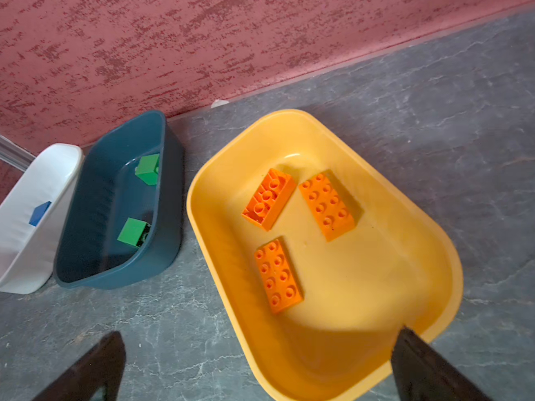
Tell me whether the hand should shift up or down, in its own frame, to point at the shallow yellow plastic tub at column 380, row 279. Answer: down
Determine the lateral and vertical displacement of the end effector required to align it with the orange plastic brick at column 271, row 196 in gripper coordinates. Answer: right by 2.3 cm; down by 5.7 cm
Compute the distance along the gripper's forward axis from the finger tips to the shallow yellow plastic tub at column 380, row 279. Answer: approx. 12.3 cm
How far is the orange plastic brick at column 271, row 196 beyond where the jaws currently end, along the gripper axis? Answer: approx. 21.4 cm
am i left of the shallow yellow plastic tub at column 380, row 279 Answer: yes
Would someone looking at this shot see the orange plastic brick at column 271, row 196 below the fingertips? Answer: no
